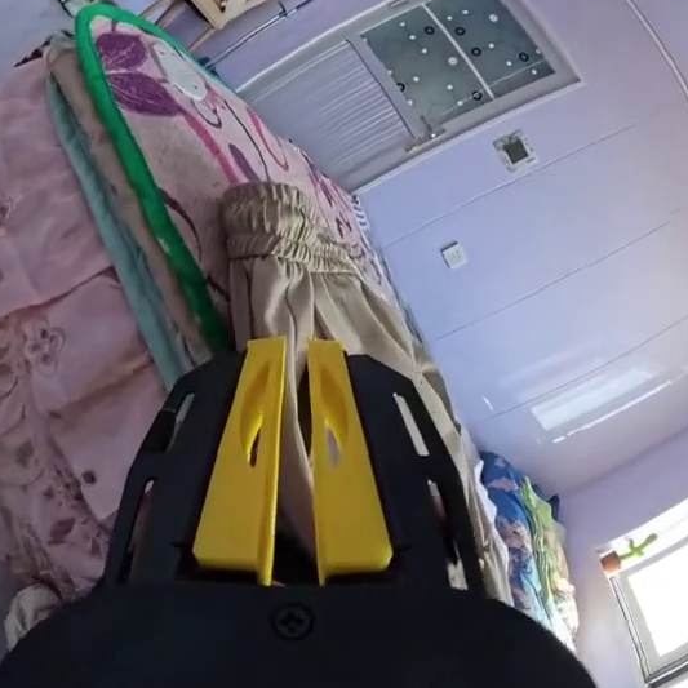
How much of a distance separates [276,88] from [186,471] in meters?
2.53

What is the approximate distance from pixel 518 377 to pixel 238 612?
2.44 metres

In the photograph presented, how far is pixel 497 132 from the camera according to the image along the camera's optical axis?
6.018ft

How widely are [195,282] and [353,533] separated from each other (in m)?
0.21

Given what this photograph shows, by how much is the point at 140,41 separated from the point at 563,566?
8.065ft

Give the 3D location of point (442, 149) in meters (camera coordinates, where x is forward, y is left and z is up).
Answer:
(1.913, -0.595, 1.127)

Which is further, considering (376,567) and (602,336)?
(602,336)

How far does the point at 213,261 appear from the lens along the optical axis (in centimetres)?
24.3

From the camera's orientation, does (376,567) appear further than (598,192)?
No

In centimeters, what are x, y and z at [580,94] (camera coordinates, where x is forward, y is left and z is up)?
(167.2, -151.1, 151.0)

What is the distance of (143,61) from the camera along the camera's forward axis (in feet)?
0.74

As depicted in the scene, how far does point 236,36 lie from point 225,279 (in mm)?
2514

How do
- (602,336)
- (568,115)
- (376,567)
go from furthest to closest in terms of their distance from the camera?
(602,336) > (568,115) > (376,567)

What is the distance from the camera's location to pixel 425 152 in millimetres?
1935

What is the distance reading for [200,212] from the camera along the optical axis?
0.24m

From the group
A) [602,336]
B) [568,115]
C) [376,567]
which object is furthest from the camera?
[602,336]

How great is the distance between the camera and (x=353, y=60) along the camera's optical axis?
184.0 centimetres

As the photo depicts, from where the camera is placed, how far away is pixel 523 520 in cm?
162.3

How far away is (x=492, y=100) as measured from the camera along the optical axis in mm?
1810

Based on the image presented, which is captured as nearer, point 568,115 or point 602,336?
point 568,115

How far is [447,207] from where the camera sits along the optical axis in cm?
200.1

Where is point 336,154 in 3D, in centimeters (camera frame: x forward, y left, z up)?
(201.7, 2.6, 114.2)

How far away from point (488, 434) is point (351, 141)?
2.06 m
